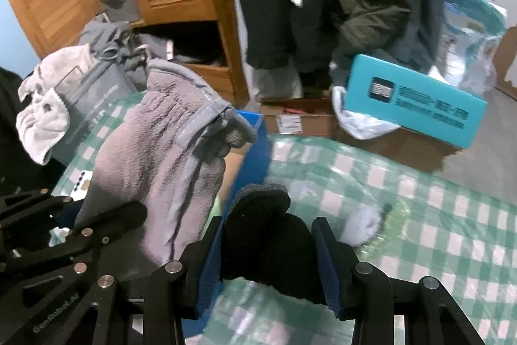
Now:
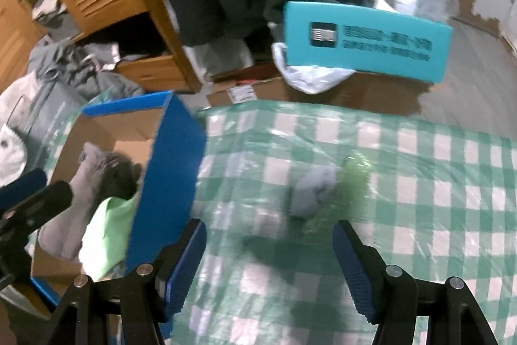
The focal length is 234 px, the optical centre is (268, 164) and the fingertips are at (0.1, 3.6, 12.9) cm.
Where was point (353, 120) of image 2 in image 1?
[397, 172]
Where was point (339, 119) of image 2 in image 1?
[386, 169]
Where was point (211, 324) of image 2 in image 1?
[252, 325]
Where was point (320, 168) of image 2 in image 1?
[368, 208]
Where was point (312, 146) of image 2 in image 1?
[362, 187]
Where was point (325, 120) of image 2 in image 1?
[376, 168]
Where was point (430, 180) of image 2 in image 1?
[448, 231]
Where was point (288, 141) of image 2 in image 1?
[344, 179]
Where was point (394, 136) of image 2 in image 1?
[426, 190]
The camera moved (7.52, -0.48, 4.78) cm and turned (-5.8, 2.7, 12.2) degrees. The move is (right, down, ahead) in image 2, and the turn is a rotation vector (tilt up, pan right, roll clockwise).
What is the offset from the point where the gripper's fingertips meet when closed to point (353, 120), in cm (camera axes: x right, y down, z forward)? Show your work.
Same point in image 1: (397, 172)
Lens distortion: too large to triangulate
Depth by eye ≈ 31.0 cm
Right of the camera ≈ 12.0 cm
Down from the camera ≈ -6.2 cm
From the fingertips = (right, down, depth) - fingertips = (12.0, -6.2, 31.0) - (0.1, 3.6, 12.9) = (11.9, -9.8, 18.1) cm
Would closing now pinch that exact spot? no
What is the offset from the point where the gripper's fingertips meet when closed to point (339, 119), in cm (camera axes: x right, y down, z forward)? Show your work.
Same point in image 1: (386, 169)
Lens distortion: too large to triangulate
Depth by eye ≈ 31.4 cm
Right of the camera ≈ 9.9 cm
Down from the camera ≈ -6.3 cm
From the fingertips = (right, down, depth) - fingertips = (9.9, -6.3, 31.4) - (0.1, 3.6, 12.9) = (9.8, -9.9, 18.5) cm
Would closing now pinch that exact spot? no
